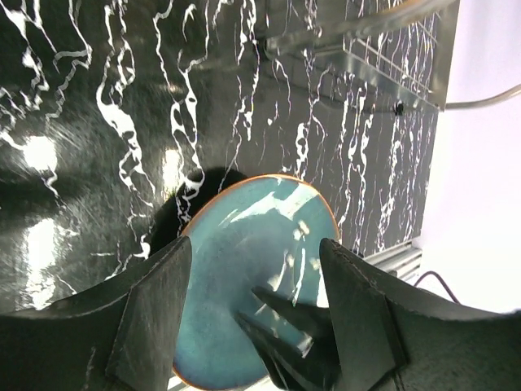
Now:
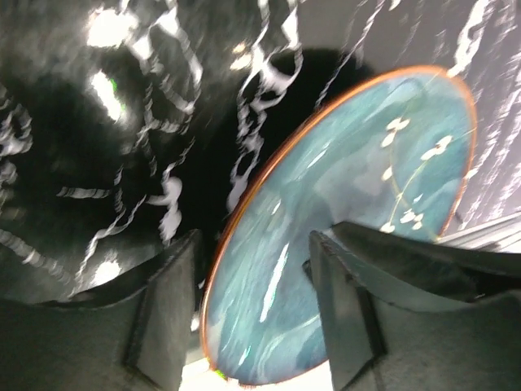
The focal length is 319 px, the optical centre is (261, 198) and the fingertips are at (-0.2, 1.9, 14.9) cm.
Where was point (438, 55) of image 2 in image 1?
[284, 156]
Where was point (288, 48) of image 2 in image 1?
[196, 169]
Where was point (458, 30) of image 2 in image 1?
[292, 142]
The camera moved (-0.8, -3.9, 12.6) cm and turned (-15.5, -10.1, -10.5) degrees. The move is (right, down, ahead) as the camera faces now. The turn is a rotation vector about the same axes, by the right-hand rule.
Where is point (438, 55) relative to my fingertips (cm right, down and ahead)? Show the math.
In image 1: (284, 156)
Lens distortion: small
With the camera's turn undone = (284, 156) rotated by (15.5, 10.1, 10.5) degrees = (363, 71)
Parallax in x = 363 - 438 = -75 px
Pixels from centre = 363 - 261 = 102 px
Depth = (focal length · move right - pixels from centre · move ahead) / parallax = (319 · (-0.8) - 102 · 12.6) / (-75) = (-255.2 - 1285.2) / (-75) = -1540.4 / (-75) = 20.5 cm
Right of the camera ≈ 11.5 cm
Down from the camera ≈ -9.3 cm
From the fingertips = (right, down, depth) - fingertips = (11.5, -9.3, 20.5) - (-0.2, 1.9, 14.9) = (11.7, -11.2, 5.6) cm
Between the fingers? no
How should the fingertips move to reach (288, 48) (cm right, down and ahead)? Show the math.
In image 1: (196, 169)
Lens distortion: small, but the point shifts too little to triangulate reliably
Estimated depth ≈ 13.3 cm
Right of the camera = (x - centre x) · depth / focal length = (288 - 261) · 13.3 / 319 = 1.1 cm
Down from the camera = (y - centre y) · depth / focal length = (48 - 198) · 13.3 / 319 = -6.3 cm
From the fingertips = (right, down, depth) - fingertips = (1.1, -6.3, 13.3) - (-0.2, 1.9, 14.9) = (1.3, -8.2, -1.6) cm
Between the fingers? no
